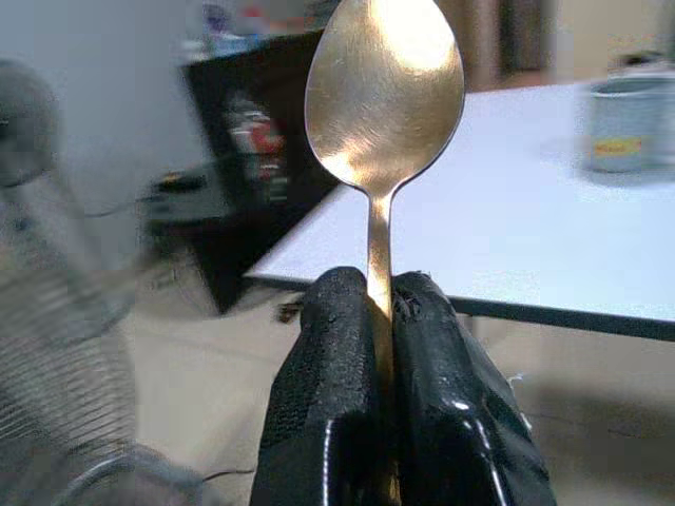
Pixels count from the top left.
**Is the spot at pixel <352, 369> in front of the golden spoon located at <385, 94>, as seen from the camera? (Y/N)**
Y.

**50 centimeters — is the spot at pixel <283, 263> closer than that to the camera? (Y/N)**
Y.

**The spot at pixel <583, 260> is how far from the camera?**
The depth is 32.3 centimeters.

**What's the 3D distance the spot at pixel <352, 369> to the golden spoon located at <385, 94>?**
Looks like 8.5 centimeters.

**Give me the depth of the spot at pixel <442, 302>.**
Approximately 8.2 centimeters.

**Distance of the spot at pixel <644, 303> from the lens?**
27.0 centimeters, roughly.

